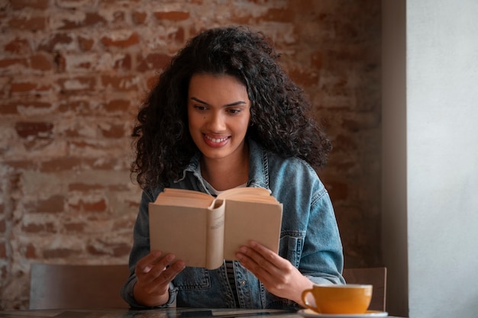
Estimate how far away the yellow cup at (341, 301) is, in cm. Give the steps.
Edge pixels: (301, 299), (371, 299)
Actual span ≈ 10.6 cm
Span in the image = 371 − 301 = 70 px
Focal length ≈ 1160 px
Distance from the camera = focal length × actual span ÷ span in the image = 1160 × 10.6 ÷ 70 = 175.7 cm
